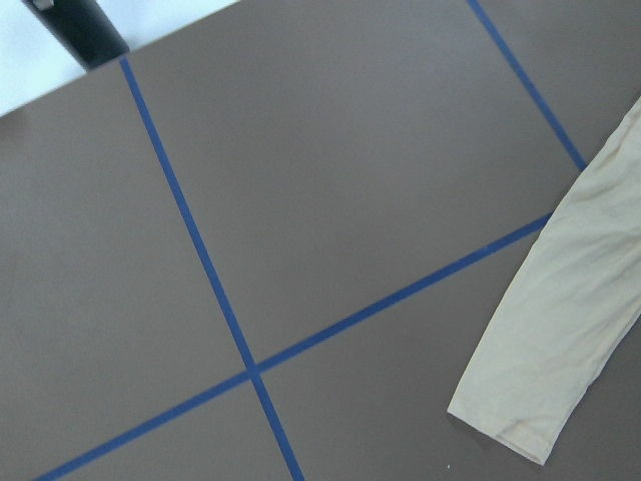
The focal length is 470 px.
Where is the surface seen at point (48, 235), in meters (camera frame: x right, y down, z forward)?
(-0.304, -0.008, 0.519)

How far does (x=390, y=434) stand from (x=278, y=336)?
143 mm

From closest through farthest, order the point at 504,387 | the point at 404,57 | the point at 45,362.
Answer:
the point at 504,387 < the point at 45,362 < the point at 404,57

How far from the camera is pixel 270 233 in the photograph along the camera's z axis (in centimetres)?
50.1

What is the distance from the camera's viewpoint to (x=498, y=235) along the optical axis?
48.2 cm

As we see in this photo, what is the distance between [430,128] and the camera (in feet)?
1.691

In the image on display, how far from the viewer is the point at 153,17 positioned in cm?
70.3

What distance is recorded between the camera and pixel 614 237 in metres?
0.469

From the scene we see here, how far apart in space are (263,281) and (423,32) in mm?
342

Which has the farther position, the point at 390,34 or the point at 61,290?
the point at 390,34

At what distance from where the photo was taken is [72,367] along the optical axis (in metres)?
0.482

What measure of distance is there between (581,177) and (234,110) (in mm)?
385

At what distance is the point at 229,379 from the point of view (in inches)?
18.40

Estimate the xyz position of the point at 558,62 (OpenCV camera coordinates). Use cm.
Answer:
(26.7, -20.3, 52.2)

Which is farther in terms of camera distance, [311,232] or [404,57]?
[404,57]

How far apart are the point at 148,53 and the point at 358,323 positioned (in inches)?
16.08

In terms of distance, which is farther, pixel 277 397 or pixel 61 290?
pixel 61 290

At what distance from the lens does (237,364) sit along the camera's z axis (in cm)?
47.0

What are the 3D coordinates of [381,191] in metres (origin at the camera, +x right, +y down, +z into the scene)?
(0.065, -0.055, 0.503)

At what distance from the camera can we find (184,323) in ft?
1.589

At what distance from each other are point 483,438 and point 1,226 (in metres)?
0.559

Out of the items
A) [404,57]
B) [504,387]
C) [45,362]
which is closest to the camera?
[504,387]

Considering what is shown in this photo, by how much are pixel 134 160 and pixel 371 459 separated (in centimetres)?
40.7
